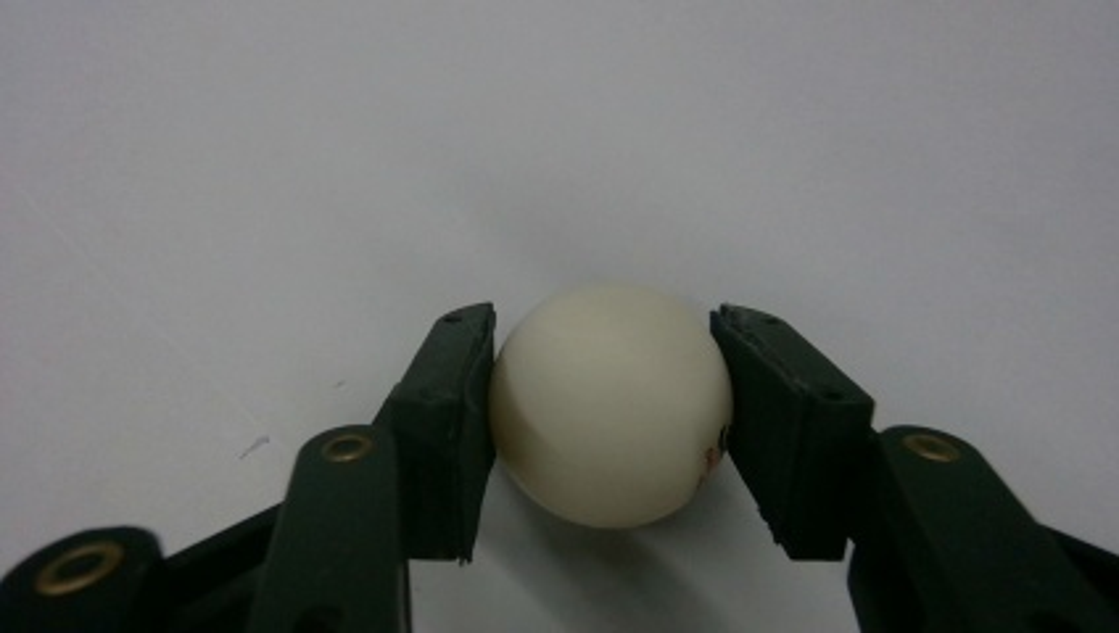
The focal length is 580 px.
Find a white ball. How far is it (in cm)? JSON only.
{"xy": [610, 404], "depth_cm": 7.7}
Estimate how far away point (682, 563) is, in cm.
10.4
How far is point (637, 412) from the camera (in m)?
0.077
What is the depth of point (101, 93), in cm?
14.4
